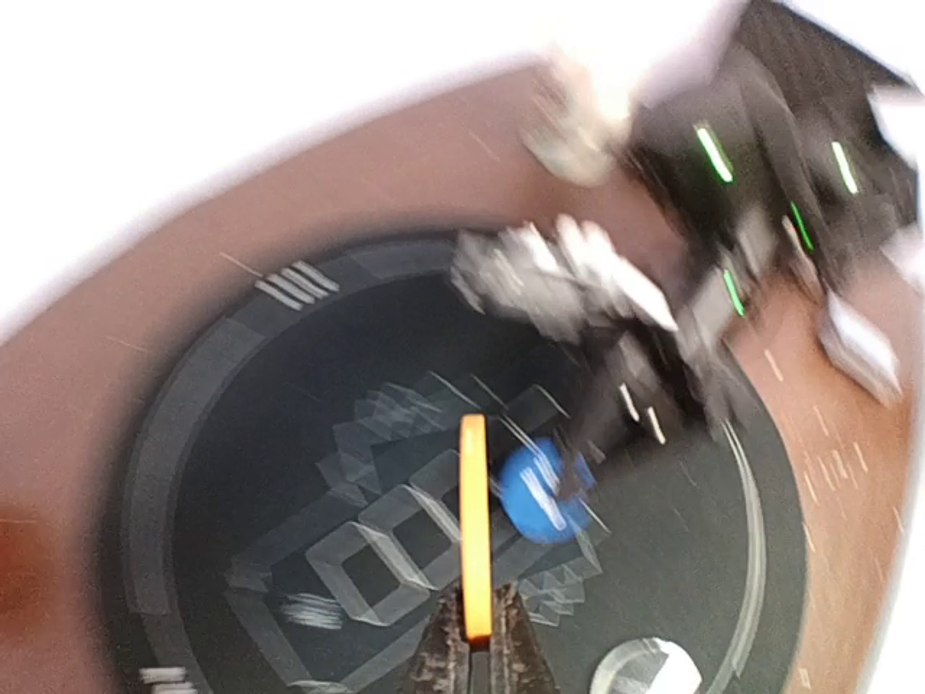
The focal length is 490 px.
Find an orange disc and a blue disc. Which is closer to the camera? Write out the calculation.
Orange disc: at (473, 447), depth: about 9.6 cm
Blue disc: at (547, 521), depth: about 24.7 cm
Depths: 9.6 < 24.7
Closer: orange disc
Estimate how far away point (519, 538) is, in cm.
27.0
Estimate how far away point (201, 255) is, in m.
0.372
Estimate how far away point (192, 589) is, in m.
0.226
